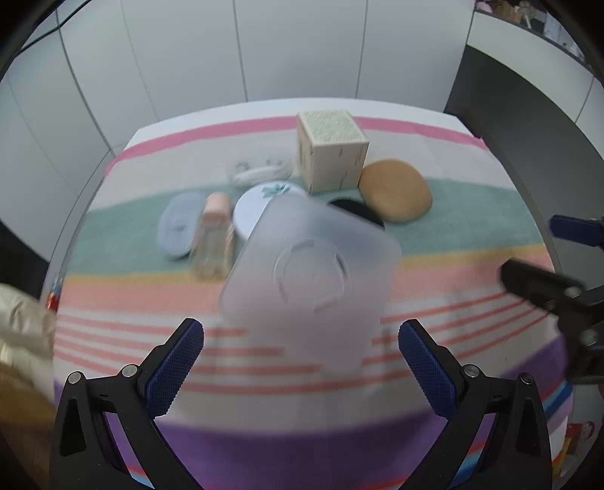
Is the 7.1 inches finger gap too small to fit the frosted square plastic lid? nope
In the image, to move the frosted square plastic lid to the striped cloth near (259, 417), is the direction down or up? down
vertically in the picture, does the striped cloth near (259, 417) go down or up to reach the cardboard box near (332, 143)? up
